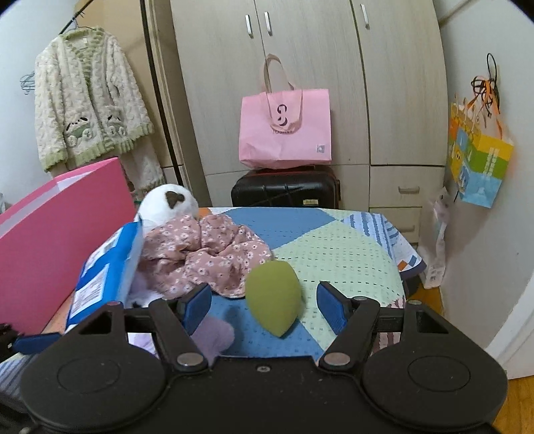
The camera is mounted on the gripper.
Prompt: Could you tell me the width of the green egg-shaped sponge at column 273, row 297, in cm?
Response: around 3.9 centimeters

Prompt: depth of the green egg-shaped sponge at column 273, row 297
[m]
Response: around 0.159 meters

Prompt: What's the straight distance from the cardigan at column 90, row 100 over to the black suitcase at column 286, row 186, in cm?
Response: around 90.5 centimeters

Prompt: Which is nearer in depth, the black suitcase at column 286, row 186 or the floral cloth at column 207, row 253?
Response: the floral cloth

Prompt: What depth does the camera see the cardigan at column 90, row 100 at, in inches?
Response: around 29.6 inches

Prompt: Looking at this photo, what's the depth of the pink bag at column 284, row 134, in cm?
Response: around 77.2 centimeters

